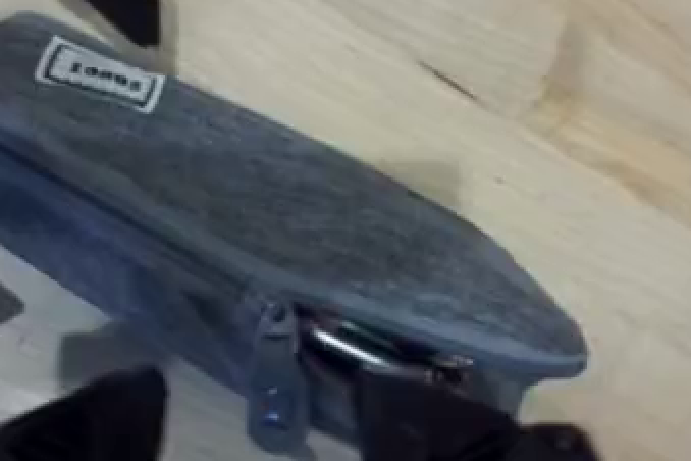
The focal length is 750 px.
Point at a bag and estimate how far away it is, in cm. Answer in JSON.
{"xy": [288, 270], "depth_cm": 20.3}
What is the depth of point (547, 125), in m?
0.299
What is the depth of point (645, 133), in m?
0.305
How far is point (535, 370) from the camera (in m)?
0.230
